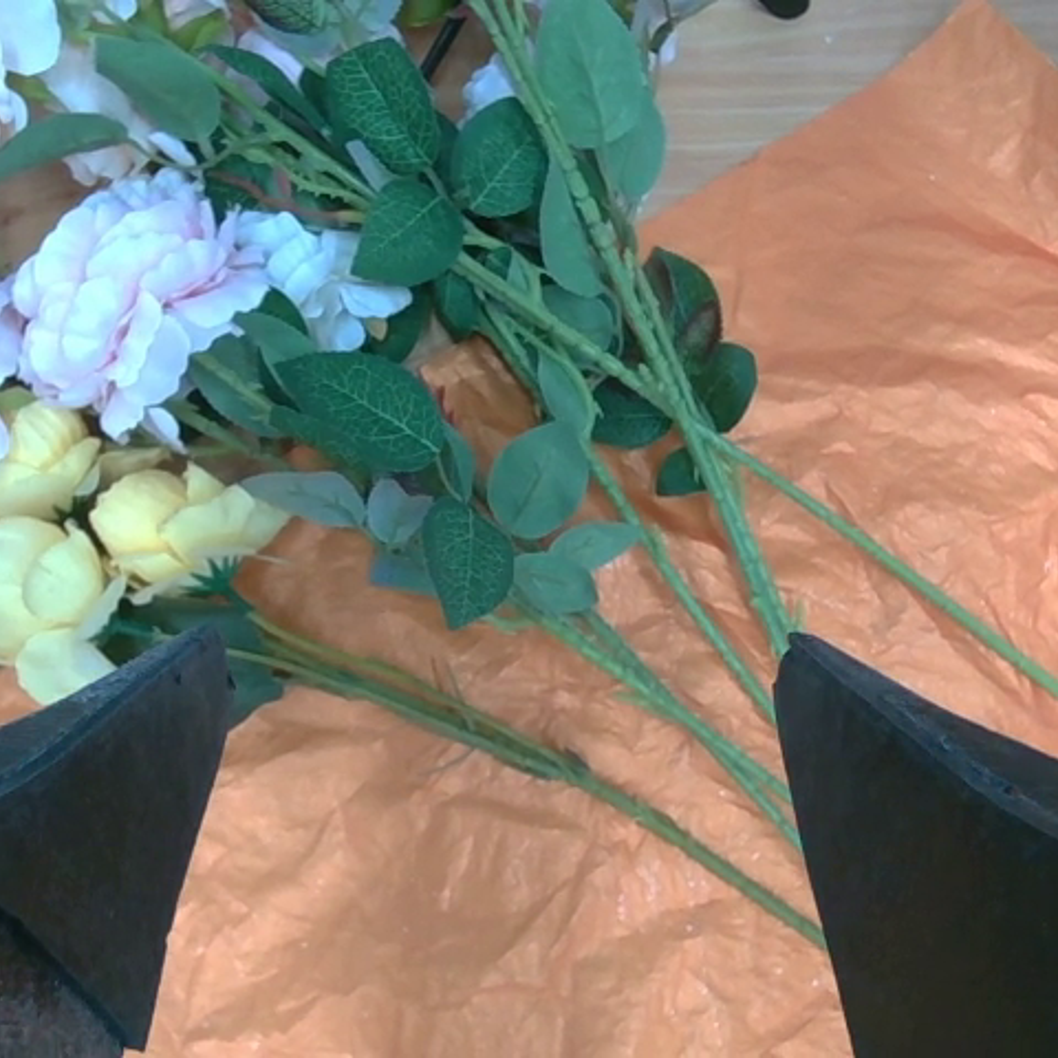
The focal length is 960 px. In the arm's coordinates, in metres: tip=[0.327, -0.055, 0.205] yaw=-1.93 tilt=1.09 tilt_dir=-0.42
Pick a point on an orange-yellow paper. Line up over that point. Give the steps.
Orange-yellow paper: pixel (1054, 397)
Going straight down, the gripper lands at: (429, 693)
Error right in the image ≈ 0.238 m
Error up in the image ≈ 0.118 m
Image right, in the arm's axes = (cos(yaw), sin(yaw)) = (cos(-1.93), sin(-1.93)) = (-0.352, -0.936)
Image up, in the arm's axes = (-sin(yaw), cos(yaw)) = (0.936, -0.352)
Move = error right · image right + error up · image up = 0.238 · (-0.352, -0.936) + 0.118 · (0.936, -0.352) = (0.027, -0.264) m
Goal = tip + move = (0.327, -0.055) + (0.027, -0.264) = (0.354, -0.319) m
Length of the move = √(0.027² + (-0.264)²) = 0.265 m
Lined up before moving (within 0.02 m)? 0.265 ≥ 0.02, so no
